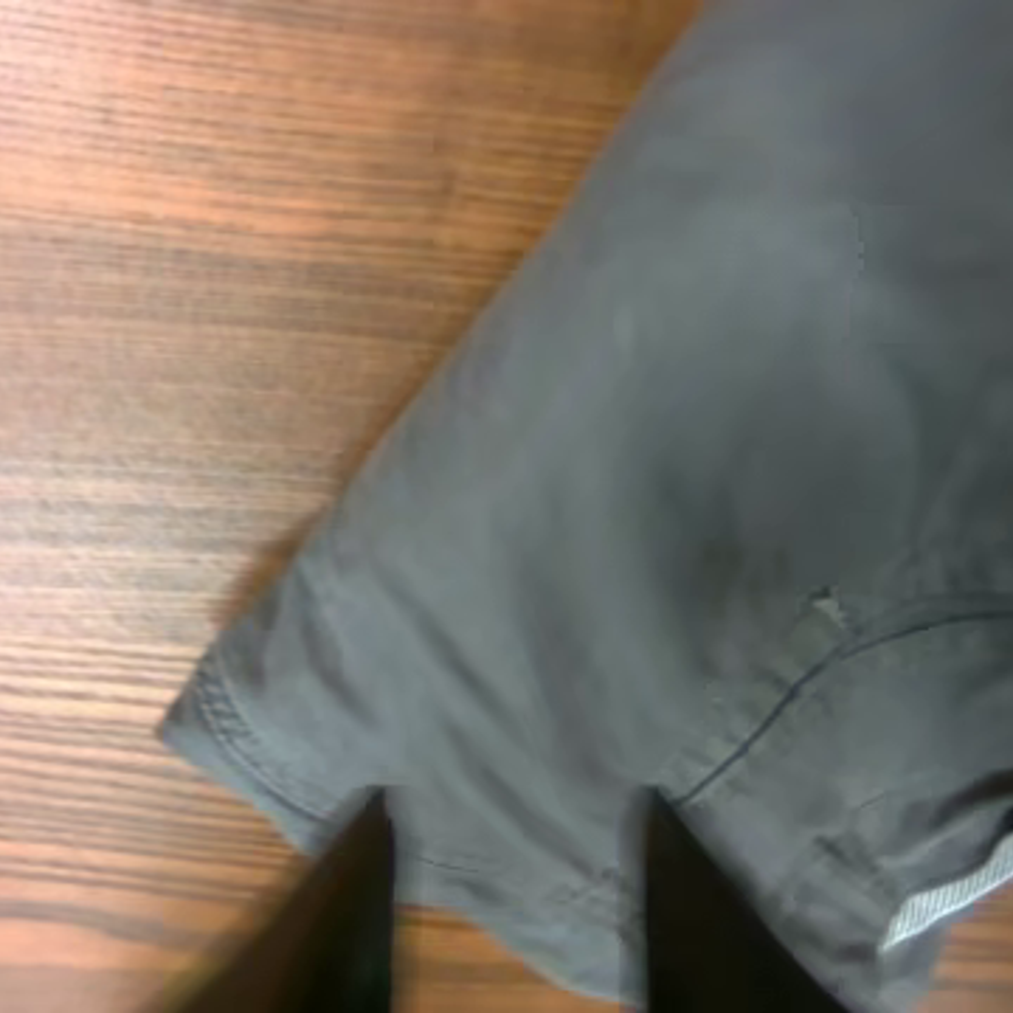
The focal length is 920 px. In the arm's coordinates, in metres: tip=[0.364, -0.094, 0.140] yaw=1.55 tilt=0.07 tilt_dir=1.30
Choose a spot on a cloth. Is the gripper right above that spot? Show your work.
Cloth: pixel (893, 423)
Where the gripper would land: (482, 366)
Offset right in the image ≈ 0.109 m
Offset up in the image ≈ -0.017 m
Image right, in the arm's axes = (cos(yaw), sin(yaw)) = (cos(1.55), sin(1.55)) = (0.021, 1.000)
Image up, in the arm's axes = (-sin(yaw), cos(yaw)) = (-1.000, 0.021)
Move = offset right · image right + offset up · image up = 0.109 · (0.021, 1.000) + (-0.017) · (-1.000, 0.021) = (0.019, 0.109) m
Goal = tip + move = (0.364, -0.094) + (0.019, 0.109) = (0.383, 0.015) m
Distance to move = √(0.019² + 0.109²) = 0.111 m
Lined up (within 0.02 m)? 0.111 ≥ 0.02, so no
